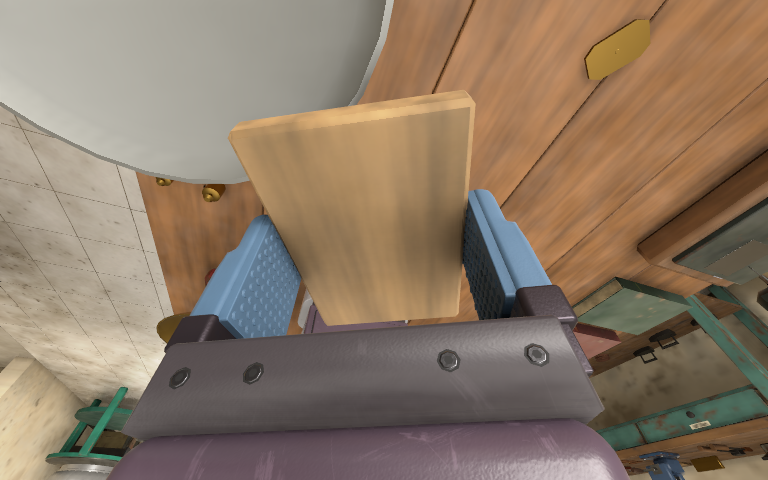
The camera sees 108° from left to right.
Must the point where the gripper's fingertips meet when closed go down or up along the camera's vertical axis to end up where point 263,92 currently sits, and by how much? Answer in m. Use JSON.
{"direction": "up", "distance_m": 0.075}

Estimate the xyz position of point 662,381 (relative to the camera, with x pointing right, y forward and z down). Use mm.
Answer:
(2098, 2128, 1066)

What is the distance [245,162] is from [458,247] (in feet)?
0.30

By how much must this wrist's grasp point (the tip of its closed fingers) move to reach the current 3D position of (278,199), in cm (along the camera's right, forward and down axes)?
(-3.6, -2.4, -1.3)

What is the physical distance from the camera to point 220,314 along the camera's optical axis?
8.6cm

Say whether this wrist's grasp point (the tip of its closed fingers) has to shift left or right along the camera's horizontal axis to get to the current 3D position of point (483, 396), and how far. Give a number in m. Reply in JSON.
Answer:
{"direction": "right", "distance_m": 0.023}

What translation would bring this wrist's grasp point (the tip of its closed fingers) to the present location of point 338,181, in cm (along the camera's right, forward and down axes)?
(-1.2, -2.9, -1.9)

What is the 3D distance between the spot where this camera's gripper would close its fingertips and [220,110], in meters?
0.11

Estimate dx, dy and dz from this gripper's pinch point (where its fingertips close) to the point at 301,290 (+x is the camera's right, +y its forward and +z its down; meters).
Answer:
(-0.175, 0.485, 0.112)

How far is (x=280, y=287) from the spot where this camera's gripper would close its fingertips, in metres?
0.05

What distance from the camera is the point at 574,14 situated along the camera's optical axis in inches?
11.53

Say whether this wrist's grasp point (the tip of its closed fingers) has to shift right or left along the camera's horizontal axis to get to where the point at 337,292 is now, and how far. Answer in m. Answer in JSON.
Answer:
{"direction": "left", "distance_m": 0.020}

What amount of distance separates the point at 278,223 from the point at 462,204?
0.07 m

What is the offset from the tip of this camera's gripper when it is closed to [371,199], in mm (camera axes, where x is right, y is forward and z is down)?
(0, -24, -13)

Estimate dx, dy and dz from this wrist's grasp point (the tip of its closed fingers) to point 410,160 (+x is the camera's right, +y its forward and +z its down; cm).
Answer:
(1.4, -3.5, -2.5)

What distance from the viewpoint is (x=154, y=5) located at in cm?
12.3

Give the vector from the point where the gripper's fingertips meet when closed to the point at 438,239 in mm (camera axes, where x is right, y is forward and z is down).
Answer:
(28, -10, 2)

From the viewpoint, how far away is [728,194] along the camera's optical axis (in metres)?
0.41

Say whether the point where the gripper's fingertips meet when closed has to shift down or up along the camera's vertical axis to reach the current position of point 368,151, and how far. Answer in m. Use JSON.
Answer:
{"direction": "up", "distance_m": 0.027}

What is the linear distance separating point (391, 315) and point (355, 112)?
0.368 feet
